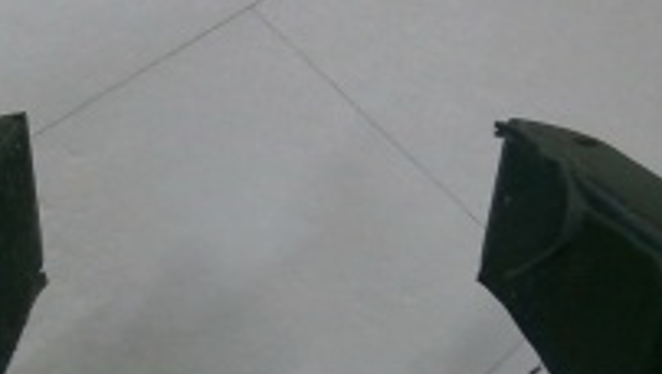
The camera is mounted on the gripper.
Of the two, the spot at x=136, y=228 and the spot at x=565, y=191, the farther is the spot at x=136, y=228.
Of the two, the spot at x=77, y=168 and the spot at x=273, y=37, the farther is the spot at x=273, y=37.
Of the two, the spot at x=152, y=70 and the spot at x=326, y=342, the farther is the spot at x=152, y=70.
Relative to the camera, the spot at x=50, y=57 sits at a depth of 15.0 cm.
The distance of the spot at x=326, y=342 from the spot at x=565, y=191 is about 5.4 cm.
